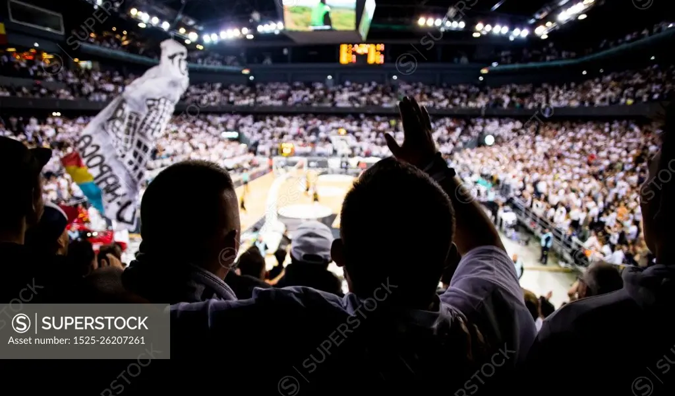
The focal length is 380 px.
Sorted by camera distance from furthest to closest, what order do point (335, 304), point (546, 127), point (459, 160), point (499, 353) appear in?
point (546, 127), point (459, 160), point (499, 353), point (335, 304)

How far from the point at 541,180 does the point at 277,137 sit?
2153 cm

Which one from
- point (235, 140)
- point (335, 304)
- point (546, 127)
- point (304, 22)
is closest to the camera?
point (335, 304)

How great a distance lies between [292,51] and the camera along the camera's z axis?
38.4 m

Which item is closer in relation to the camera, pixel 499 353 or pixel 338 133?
pixel 499 353

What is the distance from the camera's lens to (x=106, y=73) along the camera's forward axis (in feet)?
99.7

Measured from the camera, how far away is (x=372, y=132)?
31781 mm

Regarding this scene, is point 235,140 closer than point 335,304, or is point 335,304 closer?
point 335,304

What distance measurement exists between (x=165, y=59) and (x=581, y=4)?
22.0 m

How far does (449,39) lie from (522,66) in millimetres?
6722

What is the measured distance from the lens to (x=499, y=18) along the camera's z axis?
2628cm

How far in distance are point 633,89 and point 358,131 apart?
18680 millimetres

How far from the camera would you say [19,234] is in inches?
64.1

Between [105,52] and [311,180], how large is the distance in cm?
2026

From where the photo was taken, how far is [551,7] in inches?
886

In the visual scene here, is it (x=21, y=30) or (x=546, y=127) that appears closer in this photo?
(x=21, y=30)

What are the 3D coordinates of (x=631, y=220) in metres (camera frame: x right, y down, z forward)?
(8.31, 0.62, 10.71)

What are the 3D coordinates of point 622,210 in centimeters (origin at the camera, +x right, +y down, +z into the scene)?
(850, 38, 1131)

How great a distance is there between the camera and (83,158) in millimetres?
4527

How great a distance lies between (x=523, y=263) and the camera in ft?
35.5

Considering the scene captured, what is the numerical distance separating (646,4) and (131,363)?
29.2 metres

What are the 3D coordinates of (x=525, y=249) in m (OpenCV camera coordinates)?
(5.96, 1.64, 12.06)

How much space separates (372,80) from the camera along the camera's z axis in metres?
37.5
